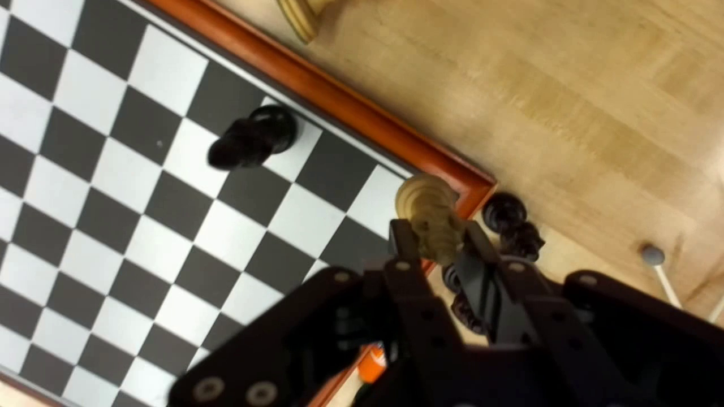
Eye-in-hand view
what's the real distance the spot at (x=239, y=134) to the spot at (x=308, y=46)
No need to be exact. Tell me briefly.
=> roughly 9cm
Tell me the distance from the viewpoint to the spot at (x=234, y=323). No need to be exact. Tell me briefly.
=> Its depth is about 31cm.
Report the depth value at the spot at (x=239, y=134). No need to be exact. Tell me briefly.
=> About 20cm from the camera.
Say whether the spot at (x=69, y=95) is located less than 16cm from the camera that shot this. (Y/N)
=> N
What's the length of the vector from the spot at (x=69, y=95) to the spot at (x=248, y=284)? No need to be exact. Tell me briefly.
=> Looks like 17cm.
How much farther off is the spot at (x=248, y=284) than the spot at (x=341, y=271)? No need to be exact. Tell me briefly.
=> 18cm behind.
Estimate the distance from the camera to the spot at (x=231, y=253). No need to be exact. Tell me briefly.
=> I'd estimate 29cm.
